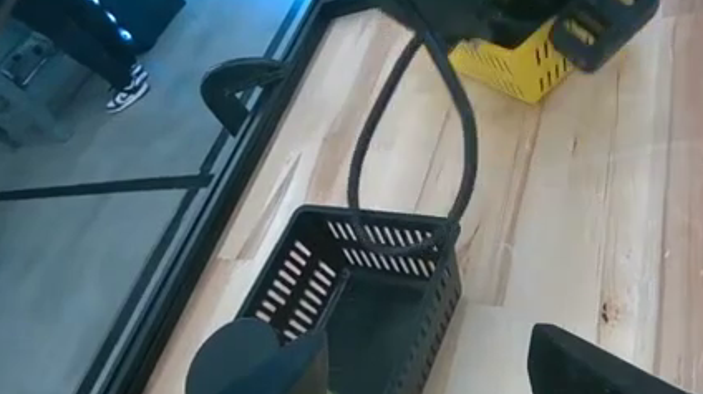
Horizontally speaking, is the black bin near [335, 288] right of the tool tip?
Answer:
No
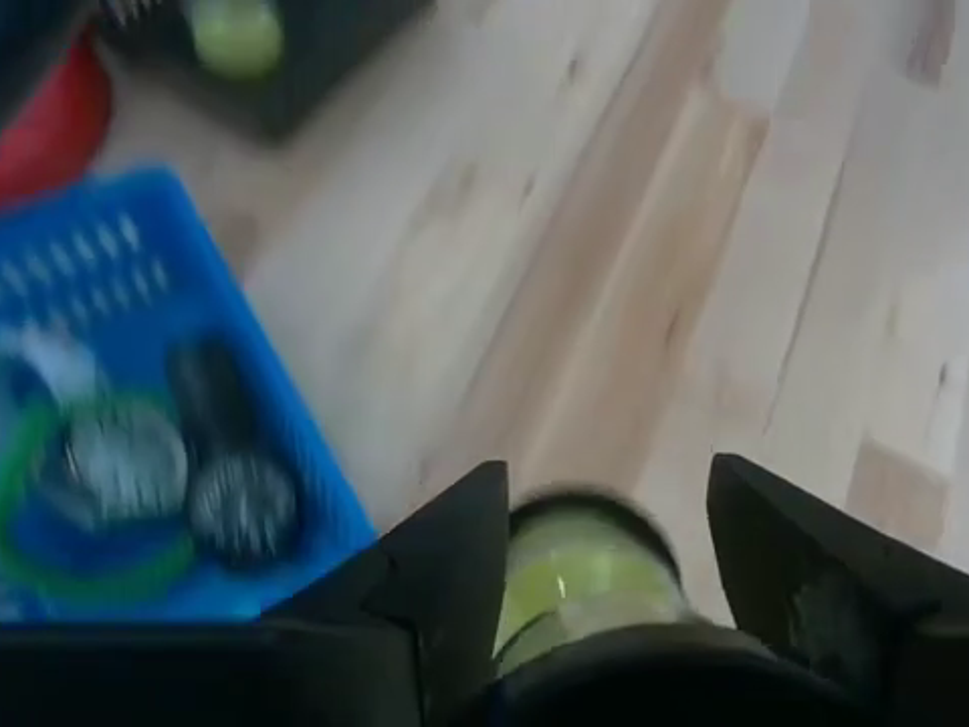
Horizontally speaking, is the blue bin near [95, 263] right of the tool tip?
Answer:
No
